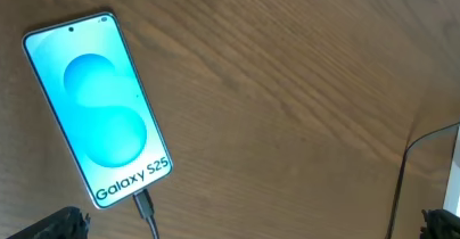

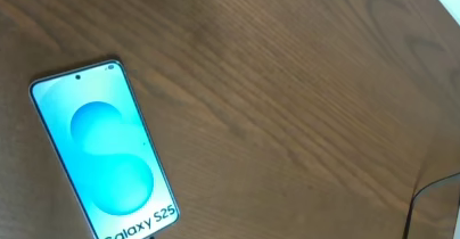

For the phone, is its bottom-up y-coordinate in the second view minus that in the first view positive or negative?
negative
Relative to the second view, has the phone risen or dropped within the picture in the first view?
risen
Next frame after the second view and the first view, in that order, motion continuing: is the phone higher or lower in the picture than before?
higher
